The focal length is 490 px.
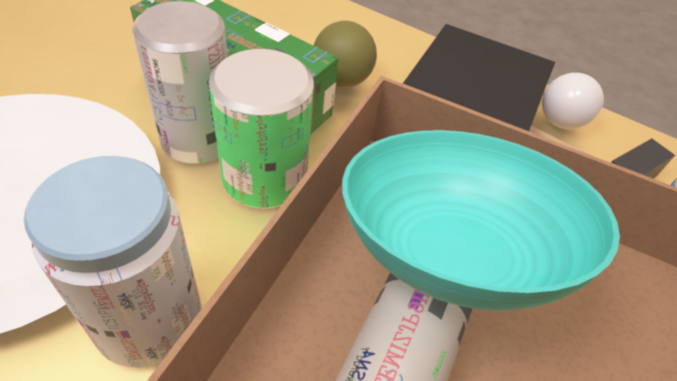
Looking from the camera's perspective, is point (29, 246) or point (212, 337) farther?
point (29, 246)

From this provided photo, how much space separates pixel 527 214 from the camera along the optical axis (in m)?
0.34

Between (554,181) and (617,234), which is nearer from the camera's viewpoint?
(617,234)

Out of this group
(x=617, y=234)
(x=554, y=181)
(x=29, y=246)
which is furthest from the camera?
(x=29, y=246)

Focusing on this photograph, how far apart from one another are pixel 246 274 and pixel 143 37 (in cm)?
18.5

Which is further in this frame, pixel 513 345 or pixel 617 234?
pixel 513 345

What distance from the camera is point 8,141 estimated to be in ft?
1.40

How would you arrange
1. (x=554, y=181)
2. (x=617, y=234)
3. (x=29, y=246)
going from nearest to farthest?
(x=617, y=234)
(x=554, y=181)
(x=29, y=246)

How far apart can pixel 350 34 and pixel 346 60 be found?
2.5 cm

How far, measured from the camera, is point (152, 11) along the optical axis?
0.37 meters

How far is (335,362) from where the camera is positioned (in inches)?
13.12

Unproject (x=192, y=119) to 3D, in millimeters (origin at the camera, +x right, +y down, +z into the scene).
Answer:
(-117, -57, 396)

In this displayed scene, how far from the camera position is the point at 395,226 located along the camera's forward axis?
1.111 ft

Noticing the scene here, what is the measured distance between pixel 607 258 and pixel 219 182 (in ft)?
0.98

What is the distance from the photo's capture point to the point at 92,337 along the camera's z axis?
0.958ft

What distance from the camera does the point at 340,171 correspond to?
1.357 feet

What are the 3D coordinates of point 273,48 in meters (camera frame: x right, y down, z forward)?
(-0.058, -0.127, 0.443)

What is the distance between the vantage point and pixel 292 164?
0.38m

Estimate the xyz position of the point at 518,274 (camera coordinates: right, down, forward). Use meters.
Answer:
(0.113, 0.052, 0.309)

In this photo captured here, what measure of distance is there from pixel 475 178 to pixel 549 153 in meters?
0.07

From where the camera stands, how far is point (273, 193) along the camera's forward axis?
397 millimetres

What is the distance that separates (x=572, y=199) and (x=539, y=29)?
1732mm

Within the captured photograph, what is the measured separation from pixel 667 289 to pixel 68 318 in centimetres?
45.2
